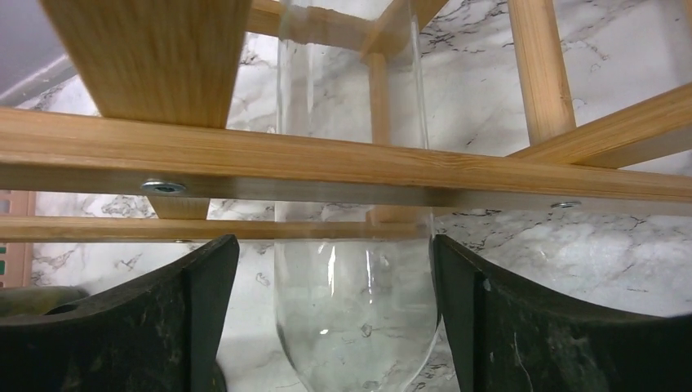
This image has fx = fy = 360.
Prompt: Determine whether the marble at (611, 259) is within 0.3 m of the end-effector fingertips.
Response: Yes.

